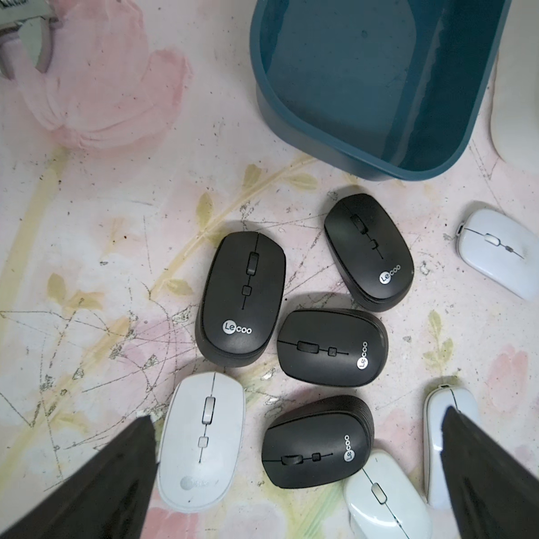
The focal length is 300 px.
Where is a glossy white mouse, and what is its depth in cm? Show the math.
Pixel: (388, 510)
Edges: (343, 494), (419, 494)
Size in pixels = 419 - 343 = 76 px
Physical size ≈ 6.9 cm
Depth = focal length × physical size / size in pixels = 300 × 6.9 / 76 = 27.2 cm
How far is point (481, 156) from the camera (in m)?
0.30
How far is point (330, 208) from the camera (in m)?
0.26
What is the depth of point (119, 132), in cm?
22.0
